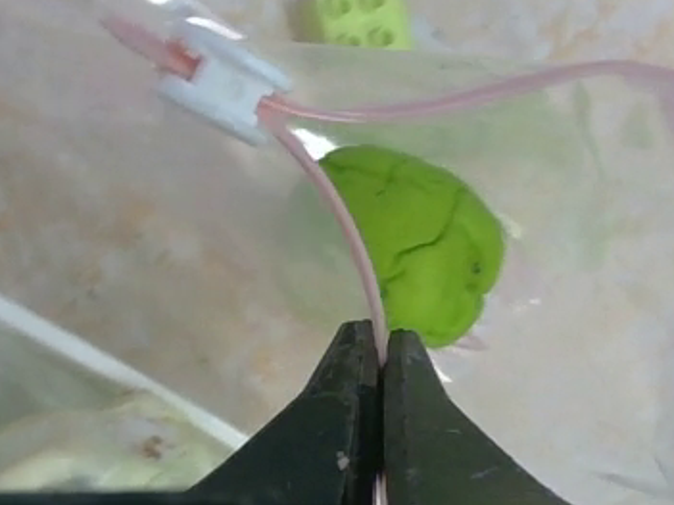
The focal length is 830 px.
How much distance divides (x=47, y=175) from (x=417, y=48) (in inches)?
6.77

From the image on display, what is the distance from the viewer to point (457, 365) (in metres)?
0.39

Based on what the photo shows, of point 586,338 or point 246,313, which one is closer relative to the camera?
point 246,313

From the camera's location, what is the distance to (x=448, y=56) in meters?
0.39

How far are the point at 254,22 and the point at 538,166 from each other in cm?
15.6

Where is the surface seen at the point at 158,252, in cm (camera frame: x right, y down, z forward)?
(-7.0, 0.0, 33.0)

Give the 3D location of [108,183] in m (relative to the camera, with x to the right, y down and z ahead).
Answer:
(-0.087, -0.027, 0.322)

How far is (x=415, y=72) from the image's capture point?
1.226 ft

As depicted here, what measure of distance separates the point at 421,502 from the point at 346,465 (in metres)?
0.01

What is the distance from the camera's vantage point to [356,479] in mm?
82

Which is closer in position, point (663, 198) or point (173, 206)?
point (173, 206)

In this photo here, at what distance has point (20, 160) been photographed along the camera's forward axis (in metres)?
0.31

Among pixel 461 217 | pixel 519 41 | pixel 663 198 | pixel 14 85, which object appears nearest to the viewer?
pixel 461 217

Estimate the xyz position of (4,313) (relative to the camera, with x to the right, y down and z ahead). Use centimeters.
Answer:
(-8.9, 1.6, 22.8)

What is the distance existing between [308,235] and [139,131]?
81 millimetres

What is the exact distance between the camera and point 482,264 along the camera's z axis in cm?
25.4

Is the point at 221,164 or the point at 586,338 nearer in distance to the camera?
the point at 221,164

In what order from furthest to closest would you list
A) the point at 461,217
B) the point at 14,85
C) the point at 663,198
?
the point at 663,198
the point at 14,85
the point at 461,217

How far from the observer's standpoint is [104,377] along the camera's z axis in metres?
0.24

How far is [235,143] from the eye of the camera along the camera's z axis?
0.34 metres

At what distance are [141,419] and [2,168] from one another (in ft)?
0.43

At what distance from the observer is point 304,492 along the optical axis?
0.254 feet
